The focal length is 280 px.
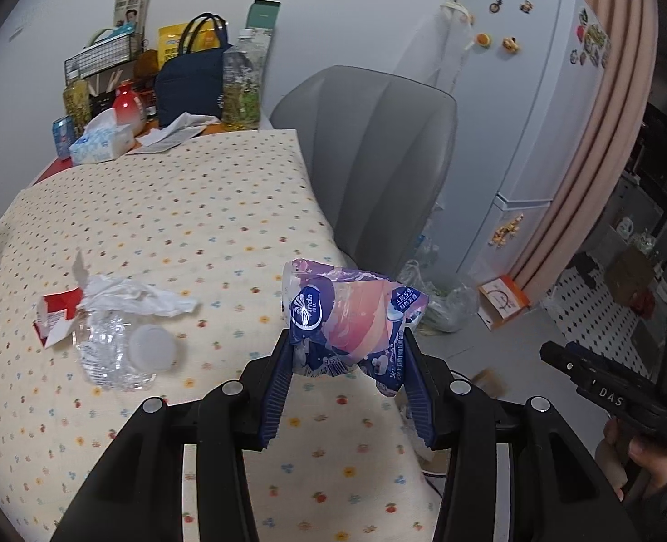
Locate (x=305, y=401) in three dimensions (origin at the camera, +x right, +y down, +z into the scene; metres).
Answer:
(-0.020, 0.091, 0.180)

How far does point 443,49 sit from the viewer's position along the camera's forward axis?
807mm

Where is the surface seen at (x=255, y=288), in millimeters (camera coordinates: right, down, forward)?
(-70, 15, 245)

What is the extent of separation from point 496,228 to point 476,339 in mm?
515

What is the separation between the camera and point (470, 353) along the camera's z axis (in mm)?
1058

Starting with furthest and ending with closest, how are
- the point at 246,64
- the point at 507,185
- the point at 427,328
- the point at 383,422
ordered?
the point at 427,328 > the point at 507,185 > the point at 246,64 > the point at 383,422

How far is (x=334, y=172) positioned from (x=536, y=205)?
879 mm

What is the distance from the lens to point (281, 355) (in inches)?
3.93

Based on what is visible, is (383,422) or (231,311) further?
(231,311)

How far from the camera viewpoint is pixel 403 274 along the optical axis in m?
1.035

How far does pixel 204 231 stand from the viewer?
0.944ft

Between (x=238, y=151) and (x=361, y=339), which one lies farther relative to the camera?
(x=238, y=151)

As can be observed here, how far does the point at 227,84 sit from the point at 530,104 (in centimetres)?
86.8

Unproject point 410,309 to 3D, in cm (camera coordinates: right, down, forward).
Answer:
(3.5, 1.8, 12.3)

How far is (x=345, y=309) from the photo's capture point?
0.118m

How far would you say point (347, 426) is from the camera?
0.560 ft

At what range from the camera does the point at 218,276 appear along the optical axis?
9.74 inches

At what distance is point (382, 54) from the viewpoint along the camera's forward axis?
826 millimetres

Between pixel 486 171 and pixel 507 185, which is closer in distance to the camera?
pixel 507 185

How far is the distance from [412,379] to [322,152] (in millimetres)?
666

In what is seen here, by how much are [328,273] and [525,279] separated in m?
1.459

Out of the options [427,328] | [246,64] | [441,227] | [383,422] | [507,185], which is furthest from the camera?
[441,227]

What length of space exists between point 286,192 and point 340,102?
40.0cm
